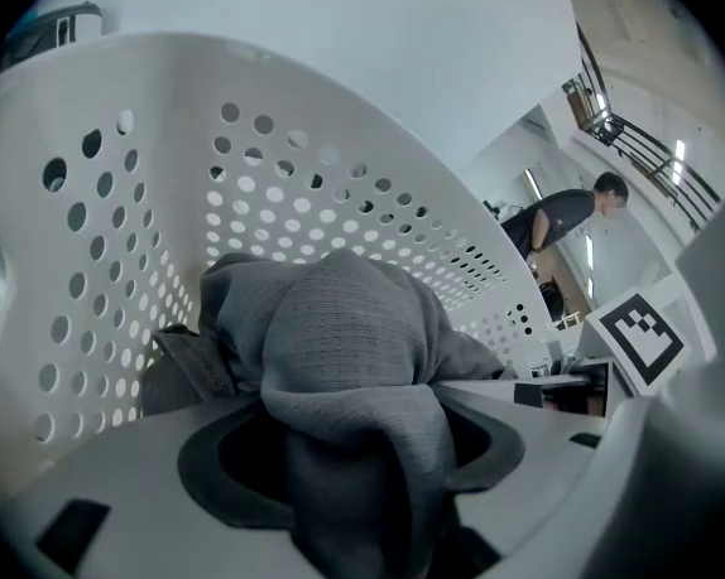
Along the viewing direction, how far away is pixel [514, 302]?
191mm.
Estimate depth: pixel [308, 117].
79mm.
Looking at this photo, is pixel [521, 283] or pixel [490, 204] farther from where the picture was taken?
Pixel [490, 204].
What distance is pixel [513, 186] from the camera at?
3459mm.
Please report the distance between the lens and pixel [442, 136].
860mm.
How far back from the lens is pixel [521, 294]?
185mm.
